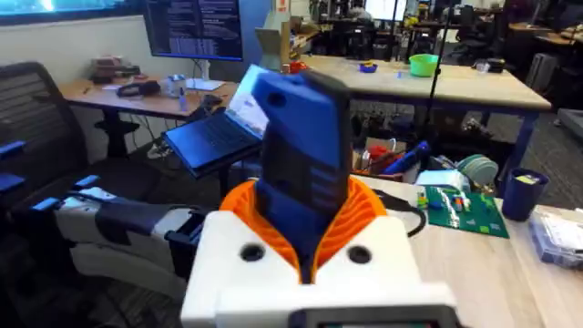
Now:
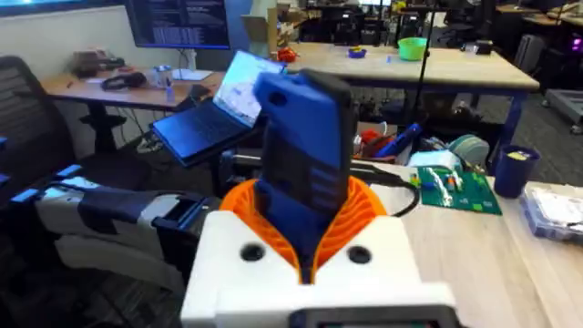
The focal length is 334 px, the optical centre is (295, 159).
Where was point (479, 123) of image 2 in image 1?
[490, 141]
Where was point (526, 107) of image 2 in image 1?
[538, 127]
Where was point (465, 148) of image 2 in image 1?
[473, 168]
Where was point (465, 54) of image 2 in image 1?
[476, 71]
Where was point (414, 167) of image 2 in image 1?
[422, 185]
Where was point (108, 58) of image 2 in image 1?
[124, 66]
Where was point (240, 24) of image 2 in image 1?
[254, 37]
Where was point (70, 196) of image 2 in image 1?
[88, 206]
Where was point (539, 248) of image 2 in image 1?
[546, 273]
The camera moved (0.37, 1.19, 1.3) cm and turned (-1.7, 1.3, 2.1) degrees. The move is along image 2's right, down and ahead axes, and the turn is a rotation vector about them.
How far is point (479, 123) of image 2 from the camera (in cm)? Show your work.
In image 1: (490, 141)
Lens distortion: small
Without the rotation = (490, 141) rotated by (1.7, -1.3, -2.1) degrees = (479, 124)
Parallax in y = 124 − 123 = 1 px, too small to triangulate
Depth by eye ≈ 203.2 cm
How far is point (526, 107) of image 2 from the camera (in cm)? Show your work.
In image 1: (538, 127)
Lens distortion: small
Without the rotation = (538, 127) rotated by (1.7, -1.3, -2.1) degrees = (526, 109)
Parallax in y = 109 − 107 = 2 px, too small to triangulate
Depth by eye ≈ 354.5 cm
